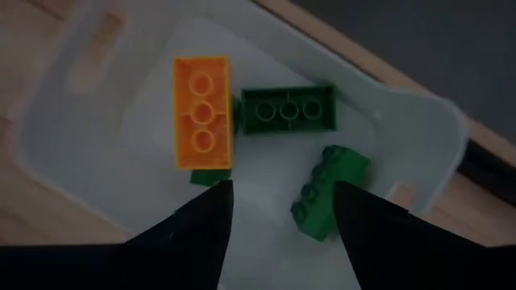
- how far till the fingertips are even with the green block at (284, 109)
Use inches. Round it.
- It's 3 in.
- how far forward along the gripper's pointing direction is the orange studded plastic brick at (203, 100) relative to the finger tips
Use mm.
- Looks like 51 mm.
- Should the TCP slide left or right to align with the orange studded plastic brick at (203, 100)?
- The answer is left.
